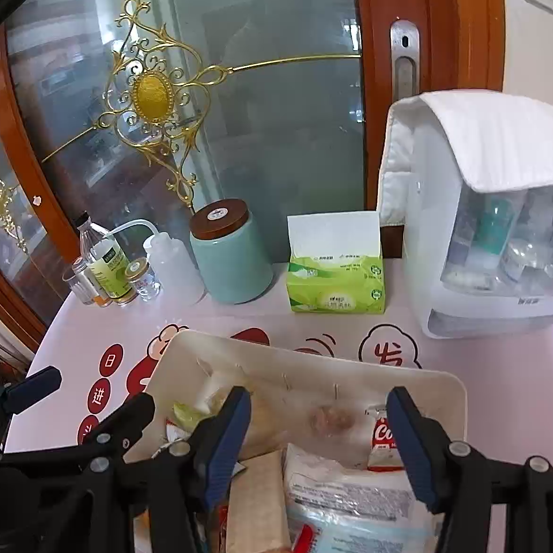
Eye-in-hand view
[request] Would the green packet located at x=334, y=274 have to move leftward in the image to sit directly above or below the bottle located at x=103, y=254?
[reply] Yes.
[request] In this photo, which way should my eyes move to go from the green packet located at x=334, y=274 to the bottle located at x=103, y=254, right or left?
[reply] Left.
